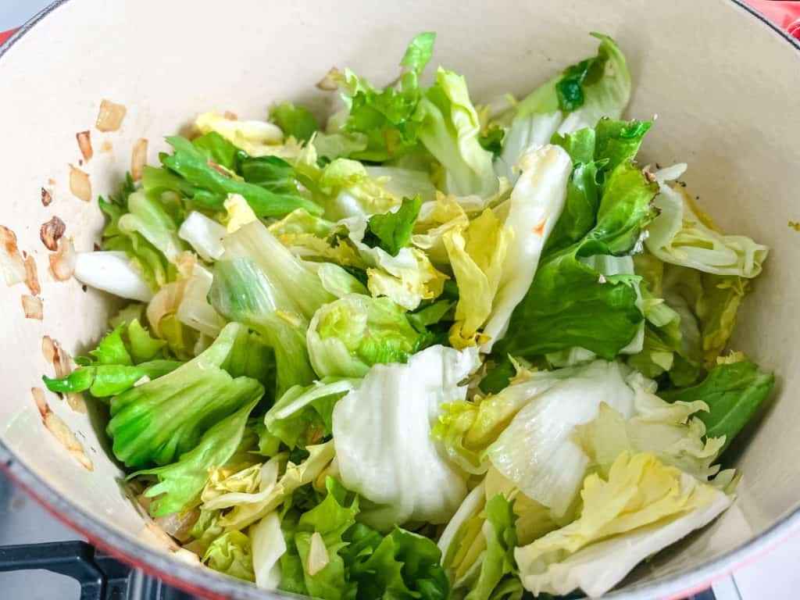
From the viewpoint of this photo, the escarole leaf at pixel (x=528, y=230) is 35.4 centimetres away.
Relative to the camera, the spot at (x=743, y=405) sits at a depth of 34.5 centimetres.
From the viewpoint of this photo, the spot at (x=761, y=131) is 37.7 centimetres away.
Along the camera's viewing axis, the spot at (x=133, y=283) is 39.5 centimetres out.
